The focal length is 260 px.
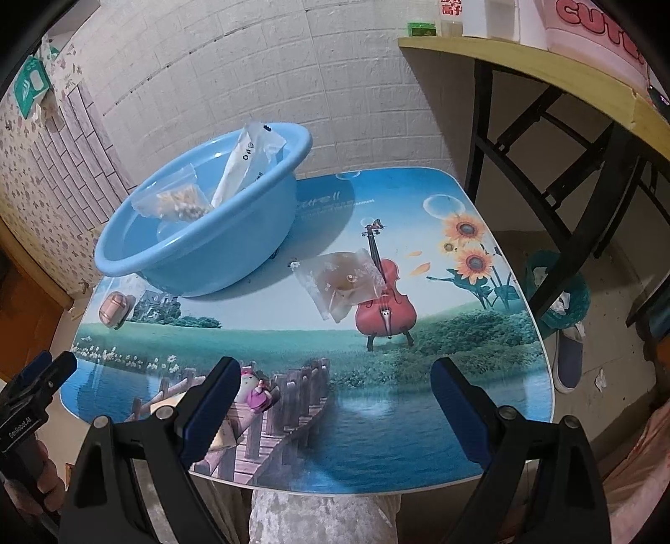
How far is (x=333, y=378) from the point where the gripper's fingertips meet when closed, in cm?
4.7

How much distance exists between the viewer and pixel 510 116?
1.412 feet

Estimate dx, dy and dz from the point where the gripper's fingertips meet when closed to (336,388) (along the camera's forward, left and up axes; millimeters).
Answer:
(34, 1, -32)

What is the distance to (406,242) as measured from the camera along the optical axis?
0.236 m

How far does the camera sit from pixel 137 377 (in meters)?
0.188

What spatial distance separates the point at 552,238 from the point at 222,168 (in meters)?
0.500

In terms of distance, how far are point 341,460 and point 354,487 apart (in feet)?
0.066

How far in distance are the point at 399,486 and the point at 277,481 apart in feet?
0.253

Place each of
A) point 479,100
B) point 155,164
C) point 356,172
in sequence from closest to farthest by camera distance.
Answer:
point 356,172 → point 479,100 → point 155,164

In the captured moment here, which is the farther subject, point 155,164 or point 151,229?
point 155,164

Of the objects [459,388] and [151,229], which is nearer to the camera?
[459,388]

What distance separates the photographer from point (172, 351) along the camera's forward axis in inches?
7.92

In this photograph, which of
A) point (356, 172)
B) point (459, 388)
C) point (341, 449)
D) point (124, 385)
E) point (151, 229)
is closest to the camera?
point (459, 388)

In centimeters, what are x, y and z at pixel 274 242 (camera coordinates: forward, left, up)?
(23.2, 5.7, 4.1)

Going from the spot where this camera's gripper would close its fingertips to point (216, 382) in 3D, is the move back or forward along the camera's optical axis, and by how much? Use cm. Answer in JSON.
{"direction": "back", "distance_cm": 4.3}

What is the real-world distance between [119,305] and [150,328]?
0.225ft

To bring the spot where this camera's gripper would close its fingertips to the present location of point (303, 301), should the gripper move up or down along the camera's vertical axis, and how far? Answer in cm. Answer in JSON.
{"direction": "up", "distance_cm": 2.4}

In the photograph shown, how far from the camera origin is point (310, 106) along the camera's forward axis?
524 millimetres

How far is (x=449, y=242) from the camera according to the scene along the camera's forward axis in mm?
227

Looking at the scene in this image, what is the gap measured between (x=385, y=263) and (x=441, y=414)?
0.136m

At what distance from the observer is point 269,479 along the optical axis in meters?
0.128

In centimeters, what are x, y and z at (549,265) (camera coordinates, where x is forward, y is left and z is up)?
(58.7, -65.9, 6.7)

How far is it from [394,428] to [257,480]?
0.097 m

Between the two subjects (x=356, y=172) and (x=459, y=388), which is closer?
(x=459, y=388)

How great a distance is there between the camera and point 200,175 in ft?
0.995

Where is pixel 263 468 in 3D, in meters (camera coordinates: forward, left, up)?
(0.134, 0.048, -0.119)

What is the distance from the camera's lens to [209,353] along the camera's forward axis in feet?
0.638
